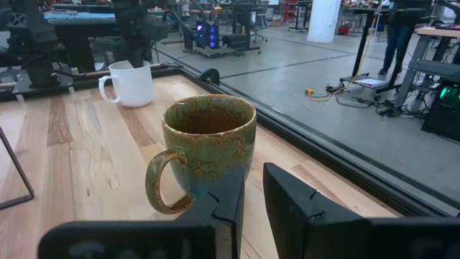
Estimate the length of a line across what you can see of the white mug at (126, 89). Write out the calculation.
Physical size ≈ 10.4 cm
Edges: (126, 60), (126, 106)
Apparent size = 106 - 60 = 46 px
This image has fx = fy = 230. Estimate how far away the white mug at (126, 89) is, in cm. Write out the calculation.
Depth = focal length * physical size / apparent size = 230 * 10.4 / 46 = 52.0 cm
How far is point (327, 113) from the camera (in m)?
2.681
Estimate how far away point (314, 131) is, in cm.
232.5
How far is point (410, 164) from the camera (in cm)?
183.6
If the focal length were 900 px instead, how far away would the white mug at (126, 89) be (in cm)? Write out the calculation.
Depth = focal length * physical size / apparent size = 900 * 10.4 / 46 = 203.5 cm
